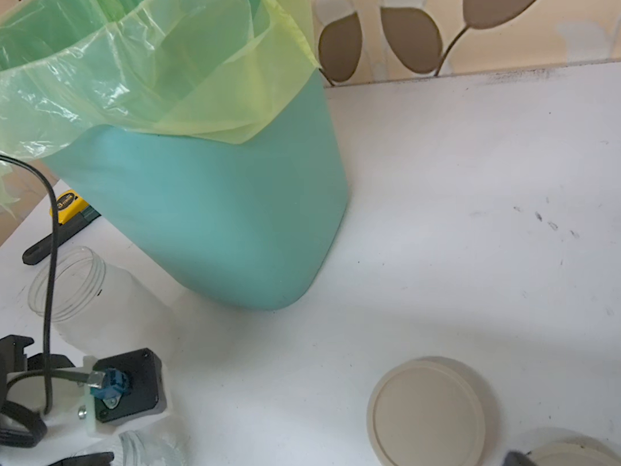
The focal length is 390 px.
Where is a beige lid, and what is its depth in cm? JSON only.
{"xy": [426, 420], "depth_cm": 27.3}
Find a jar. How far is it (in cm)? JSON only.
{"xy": [109, 317], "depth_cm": 33.1}
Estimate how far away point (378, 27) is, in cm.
51.9
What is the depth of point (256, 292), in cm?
35.7
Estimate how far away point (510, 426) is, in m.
0.265
